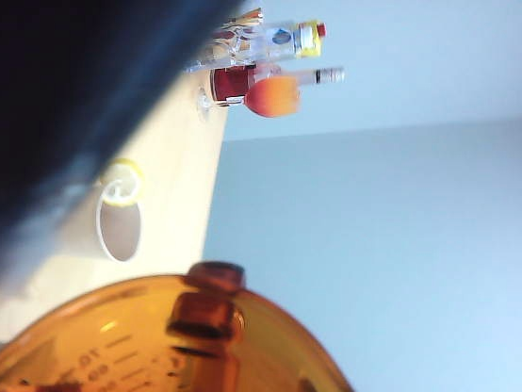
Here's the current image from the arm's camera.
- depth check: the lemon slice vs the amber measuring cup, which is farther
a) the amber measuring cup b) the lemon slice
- b
